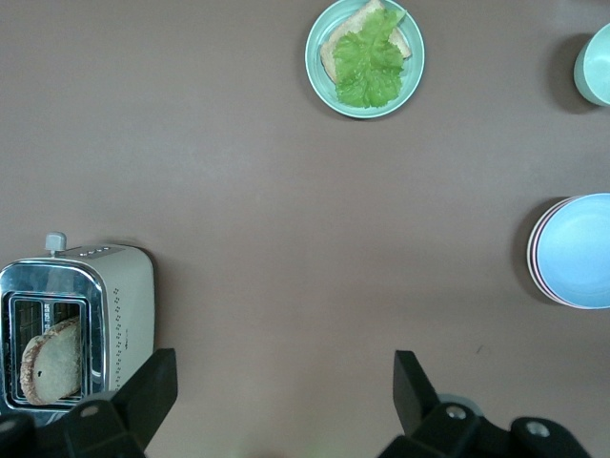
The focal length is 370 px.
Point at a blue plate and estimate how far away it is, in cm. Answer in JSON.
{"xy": [581, 251], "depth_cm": 65.7}
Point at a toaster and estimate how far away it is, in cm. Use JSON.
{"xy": [126, 310], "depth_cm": 56.1}
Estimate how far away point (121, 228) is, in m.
0.660
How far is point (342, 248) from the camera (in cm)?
66.6
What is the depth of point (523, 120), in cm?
64.6
